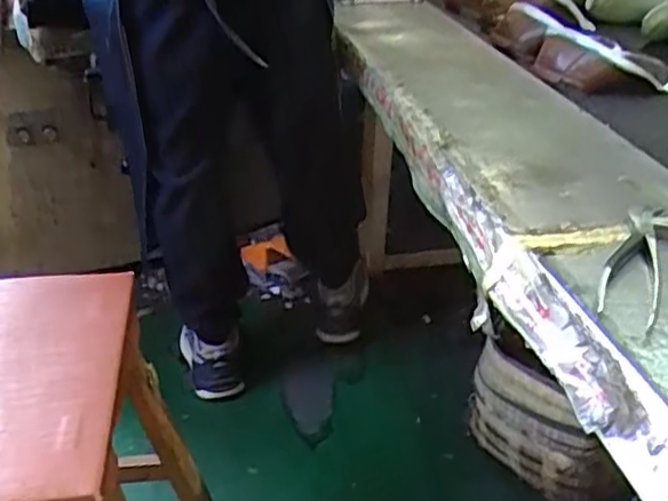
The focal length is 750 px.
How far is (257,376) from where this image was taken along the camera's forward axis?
1.468 metres

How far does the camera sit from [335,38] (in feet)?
3.930

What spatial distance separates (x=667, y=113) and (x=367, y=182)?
0.649 meters

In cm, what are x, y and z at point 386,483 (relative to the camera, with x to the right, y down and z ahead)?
(9.2, 40.9, 130.8)

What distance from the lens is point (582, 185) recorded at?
0.780 meters

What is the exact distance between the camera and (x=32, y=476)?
66.0cm

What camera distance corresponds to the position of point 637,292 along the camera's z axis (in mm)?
599

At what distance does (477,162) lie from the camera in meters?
0.815

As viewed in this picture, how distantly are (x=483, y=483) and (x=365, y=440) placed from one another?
0.226 meters

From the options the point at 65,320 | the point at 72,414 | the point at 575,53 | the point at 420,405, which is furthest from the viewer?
the point at 420,405

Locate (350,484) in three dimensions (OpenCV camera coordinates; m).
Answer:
(0.029, 0.411, 1.309)

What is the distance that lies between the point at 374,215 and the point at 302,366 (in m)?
0.381

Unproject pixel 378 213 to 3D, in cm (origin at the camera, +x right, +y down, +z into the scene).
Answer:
(9.8, -8.2, 164.7)

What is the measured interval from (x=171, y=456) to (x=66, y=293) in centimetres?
28.1

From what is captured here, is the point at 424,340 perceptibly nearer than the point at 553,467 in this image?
No

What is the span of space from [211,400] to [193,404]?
3.3 cm

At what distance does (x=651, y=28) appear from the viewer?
1.357 metres

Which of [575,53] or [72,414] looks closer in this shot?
[72,414]

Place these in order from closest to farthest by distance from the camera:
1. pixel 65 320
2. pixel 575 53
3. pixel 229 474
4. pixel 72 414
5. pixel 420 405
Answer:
pixel 72 414 < pixel 65 320 < pixel 575 53 < pixel 229 474 < pixel 420 405

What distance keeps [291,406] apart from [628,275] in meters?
0.932

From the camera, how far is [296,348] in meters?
1.518

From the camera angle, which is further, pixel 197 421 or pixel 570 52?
pixel 197 421

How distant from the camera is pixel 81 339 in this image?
830 millimetres
